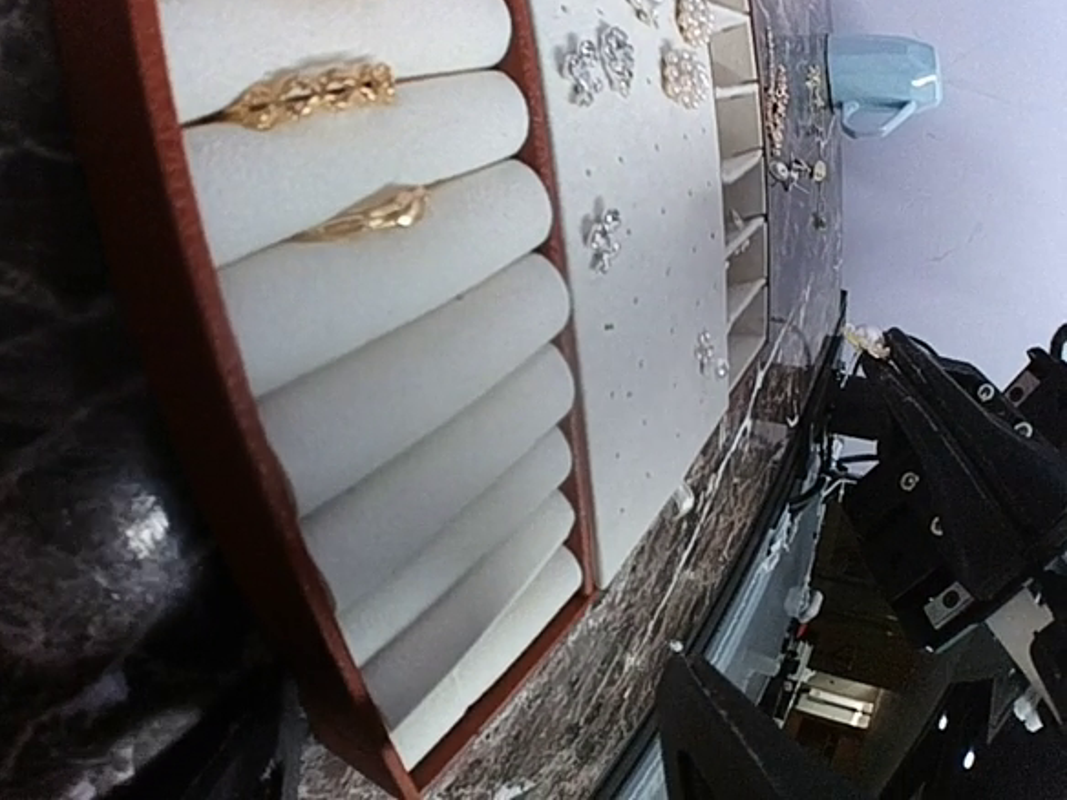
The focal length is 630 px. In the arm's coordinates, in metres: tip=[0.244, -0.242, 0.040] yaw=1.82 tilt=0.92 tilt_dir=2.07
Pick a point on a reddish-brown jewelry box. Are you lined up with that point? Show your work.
Reddish-brown jewelry box: pixel (126, 128)
Going straight down, the gripper lands at: (453, 682)
Offset right in the image ≈ -0.038 m
Offset up in the image ≈ 0.085 m
Image right, in the arm's axes = (cos(yaw), sin(yaw)) = (cos(1.82), sin(1.82)) = (-0.247, 0.969)
Image up, in the arm's axes = (-sin(yaw), cos(yaw)) = (-0.969, -0.247)
Move = offset right * image right + offset up * image up = -0.038 * (-0.247, 0.969) + 0.085 * (-0.969, -0.247) = (-0.073, -0.058) m
Goal = tip + move = (0.244, -0.242) + (-0.073, -0.058) = (0.171, -0.300) m
Length of the move = sqrt((-0.073)^2 + (-0.058)^2) = 0.093 m
Lined up (within 0.02 m)? 0.093 >= 0.02, so no
